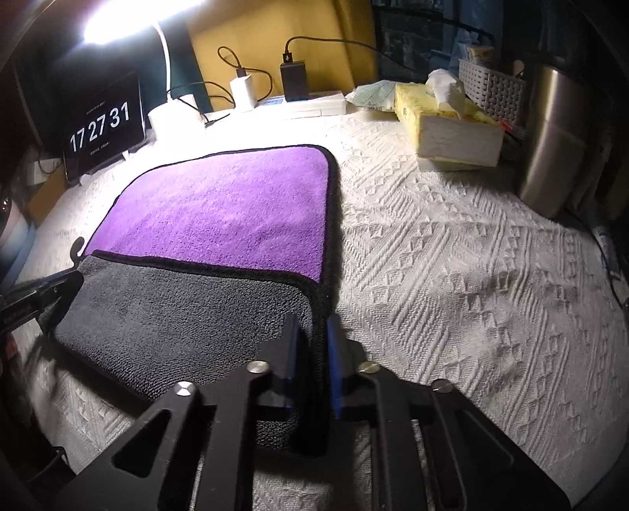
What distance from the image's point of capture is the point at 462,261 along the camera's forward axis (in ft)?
0.491

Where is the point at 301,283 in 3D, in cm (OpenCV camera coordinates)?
(-0.6, 1.6, 14.5)

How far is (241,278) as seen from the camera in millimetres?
152

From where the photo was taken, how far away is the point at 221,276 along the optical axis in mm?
155

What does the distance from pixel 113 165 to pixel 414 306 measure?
0.568 meters

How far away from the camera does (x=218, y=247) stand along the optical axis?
17.7cm

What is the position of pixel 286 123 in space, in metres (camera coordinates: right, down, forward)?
(-0.038, -0.204, 0.329)

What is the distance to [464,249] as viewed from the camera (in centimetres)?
15.6

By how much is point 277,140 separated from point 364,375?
0.297 meters

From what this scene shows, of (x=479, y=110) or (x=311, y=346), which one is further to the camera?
(x=479, y=110)

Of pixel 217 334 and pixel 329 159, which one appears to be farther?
pixel 329 159

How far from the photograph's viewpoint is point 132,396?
10.2 cm

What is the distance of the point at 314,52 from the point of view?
293 mm

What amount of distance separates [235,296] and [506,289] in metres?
0.185

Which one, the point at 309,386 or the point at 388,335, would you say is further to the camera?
the point at 388,335

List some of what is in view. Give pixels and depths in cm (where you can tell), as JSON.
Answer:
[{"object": "tissue box", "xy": [444, 126], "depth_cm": 16.8}, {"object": "towel", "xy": [220, 212], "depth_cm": 20.3}, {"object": "steel tumbler", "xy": [550, 142]}, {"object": "white basket", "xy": [491, 90]}]

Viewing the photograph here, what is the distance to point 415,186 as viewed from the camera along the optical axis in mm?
208

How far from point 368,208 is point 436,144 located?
94 millimetres
